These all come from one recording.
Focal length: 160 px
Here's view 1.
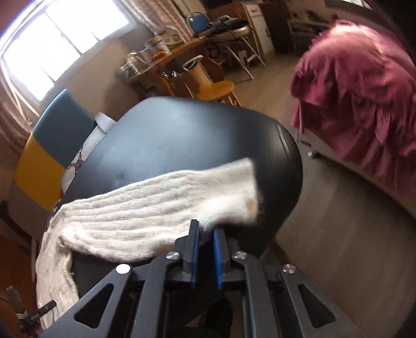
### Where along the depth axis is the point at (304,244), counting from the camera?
481 mm

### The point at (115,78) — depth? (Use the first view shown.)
926 mm

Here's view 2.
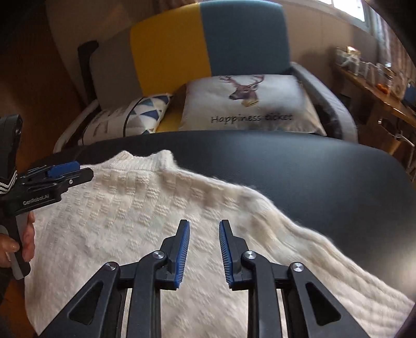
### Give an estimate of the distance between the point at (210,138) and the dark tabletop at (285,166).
131 mm

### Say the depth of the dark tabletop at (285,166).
203 mm

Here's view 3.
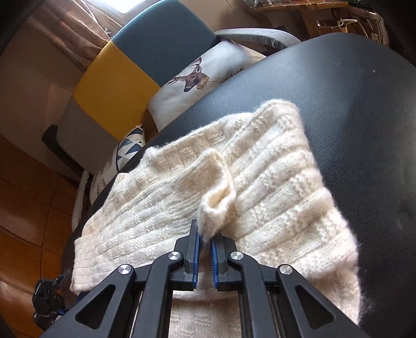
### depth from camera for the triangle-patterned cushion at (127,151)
637 mm

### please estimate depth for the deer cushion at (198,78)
486 mm

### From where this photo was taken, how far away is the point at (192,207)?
146 mm

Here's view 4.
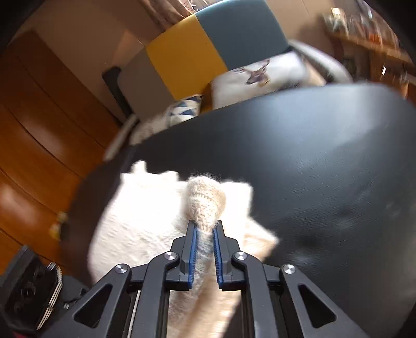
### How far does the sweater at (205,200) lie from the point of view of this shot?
144 mm

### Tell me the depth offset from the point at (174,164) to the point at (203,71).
390 mm

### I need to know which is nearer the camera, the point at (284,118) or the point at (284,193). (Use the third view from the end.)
the point at (284,193)

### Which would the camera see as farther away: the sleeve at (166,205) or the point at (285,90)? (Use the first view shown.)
the point at (285,90)

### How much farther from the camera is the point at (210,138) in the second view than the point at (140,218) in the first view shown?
104 mm

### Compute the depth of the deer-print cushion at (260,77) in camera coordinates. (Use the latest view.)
540 mm

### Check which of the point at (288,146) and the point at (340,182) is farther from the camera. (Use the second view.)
the point at (288,146)

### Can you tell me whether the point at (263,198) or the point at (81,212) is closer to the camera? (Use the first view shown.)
the point at (263,198)

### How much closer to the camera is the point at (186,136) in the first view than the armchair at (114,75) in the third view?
320 mm

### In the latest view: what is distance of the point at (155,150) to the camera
461 mm

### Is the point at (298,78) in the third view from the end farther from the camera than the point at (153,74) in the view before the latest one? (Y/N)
N

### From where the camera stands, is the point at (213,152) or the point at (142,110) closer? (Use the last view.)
the point at (213,152)

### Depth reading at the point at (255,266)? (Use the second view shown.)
69 mm

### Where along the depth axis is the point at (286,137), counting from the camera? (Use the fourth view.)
243 mm

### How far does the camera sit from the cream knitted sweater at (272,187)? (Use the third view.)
98 mm

